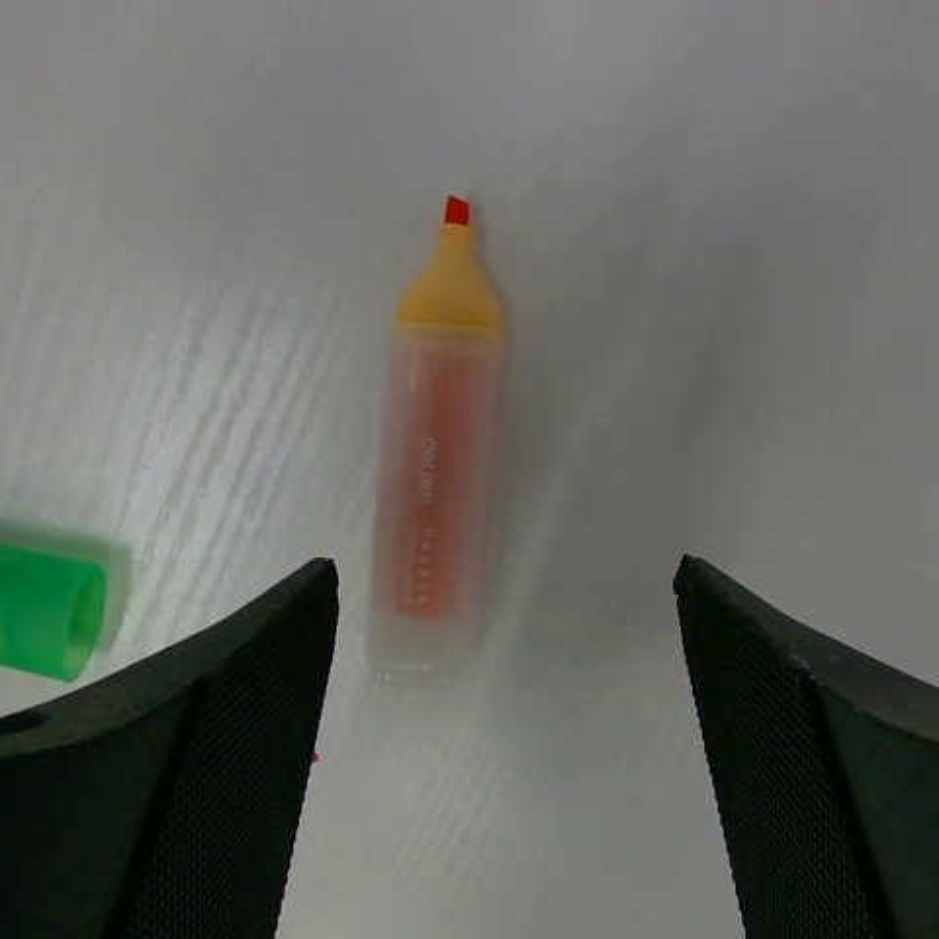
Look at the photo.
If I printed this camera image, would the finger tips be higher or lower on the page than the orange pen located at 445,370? In the camera image, the finger tips appear lower than the orange pen located at 445,370.
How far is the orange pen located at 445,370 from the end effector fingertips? 0.045 meters from the fingertips.
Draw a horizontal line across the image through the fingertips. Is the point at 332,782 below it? Yes.
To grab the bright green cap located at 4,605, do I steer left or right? The bright green cap located at 4,605? left.
